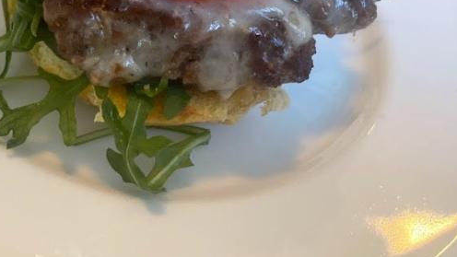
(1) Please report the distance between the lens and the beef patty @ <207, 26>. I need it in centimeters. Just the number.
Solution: 26.5
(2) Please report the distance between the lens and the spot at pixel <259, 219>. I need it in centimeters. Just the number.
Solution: 24.8
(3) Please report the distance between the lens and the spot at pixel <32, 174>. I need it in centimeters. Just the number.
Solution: 25.1
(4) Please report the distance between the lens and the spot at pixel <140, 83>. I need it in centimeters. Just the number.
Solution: 27.4
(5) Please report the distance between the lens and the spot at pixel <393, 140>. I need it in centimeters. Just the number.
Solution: 27.2
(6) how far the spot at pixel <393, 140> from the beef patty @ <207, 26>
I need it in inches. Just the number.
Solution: 2.3
